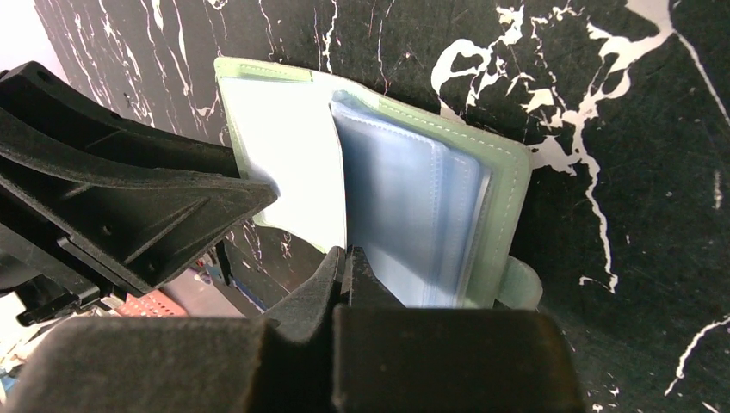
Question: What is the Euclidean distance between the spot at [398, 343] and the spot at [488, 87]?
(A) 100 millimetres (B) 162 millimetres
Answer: A

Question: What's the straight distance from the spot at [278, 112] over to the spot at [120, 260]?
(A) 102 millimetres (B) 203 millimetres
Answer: A

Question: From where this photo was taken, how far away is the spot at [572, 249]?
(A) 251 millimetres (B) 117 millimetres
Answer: B

